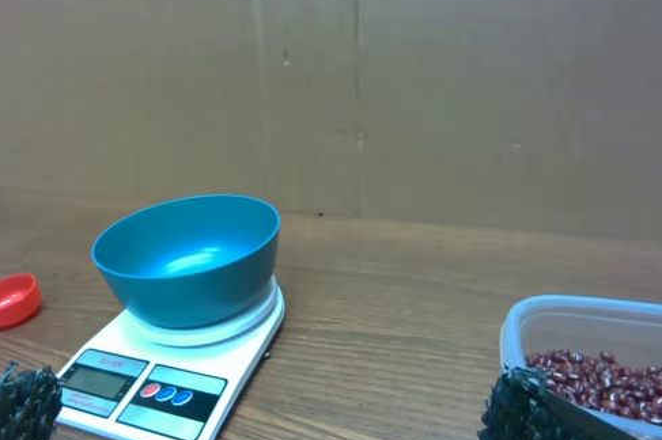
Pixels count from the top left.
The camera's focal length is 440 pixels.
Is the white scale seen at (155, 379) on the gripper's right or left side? Left, judging by the image.
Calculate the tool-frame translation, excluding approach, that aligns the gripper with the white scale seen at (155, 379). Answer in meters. Shift 0.097m left and 0.178m down.
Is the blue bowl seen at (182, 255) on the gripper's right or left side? Left, judging by the image.
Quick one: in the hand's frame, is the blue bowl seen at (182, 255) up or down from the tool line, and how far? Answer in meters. You'd move 0.147m down.
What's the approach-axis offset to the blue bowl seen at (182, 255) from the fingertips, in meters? 0.345m from the fingertips.
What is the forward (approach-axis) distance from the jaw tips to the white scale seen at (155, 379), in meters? 0.195m in the pointing direction.
